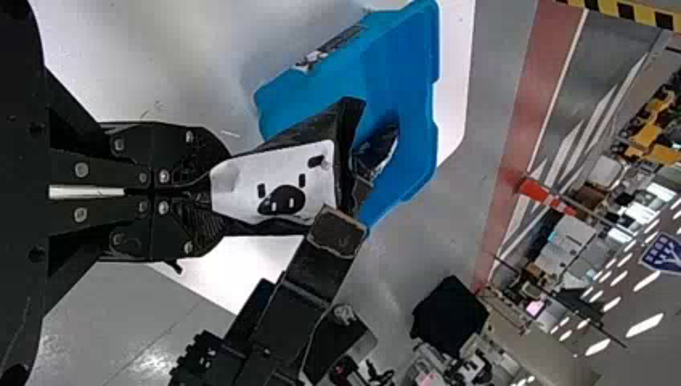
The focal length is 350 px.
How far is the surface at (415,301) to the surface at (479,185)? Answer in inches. Approximately 64.9 inches.
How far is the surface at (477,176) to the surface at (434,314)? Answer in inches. Approximately 79.8 inches.
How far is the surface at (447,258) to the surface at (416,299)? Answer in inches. Approximately 25.7 inches.
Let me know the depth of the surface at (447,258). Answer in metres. Approximately 4.157 metres.
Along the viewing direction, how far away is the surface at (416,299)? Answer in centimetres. Approximately 428.9 centimetres.
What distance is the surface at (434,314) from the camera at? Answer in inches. Approximately 174.6 inches.
